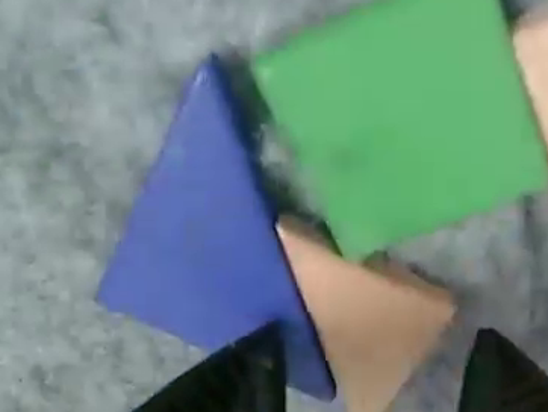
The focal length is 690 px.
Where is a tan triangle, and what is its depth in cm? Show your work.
Position in the image: (380, 318)
Edges: (318, 332), (439, 288)
Apparent size = sqrt((439 - 318)^2 + (332 - 288)^2) = 129 px
Physical size ≈ 2.3 cm
Depth = focal length * physical size / apparent size = 690 * 2.3 / 129 = 12.3 cm
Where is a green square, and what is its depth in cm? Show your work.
Position in the image: (401, 103)
Edges: (296, 159), (518, 68)
Apparent size = sqrt((518 - 296)^2 + (159 - 68)^2) = 240 px
Physical size ≈ 3.4 cm
Depth = focal length * physical size / apparent size = 690 * 3.4 / 240 = 9.8 cm
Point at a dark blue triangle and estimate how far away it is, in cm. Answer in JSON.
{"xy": [199, 270], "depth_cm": 11.8}
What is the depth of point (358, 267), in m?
0.12
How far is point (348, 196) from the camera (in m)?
0.11
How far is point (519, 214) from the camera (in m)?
0.12
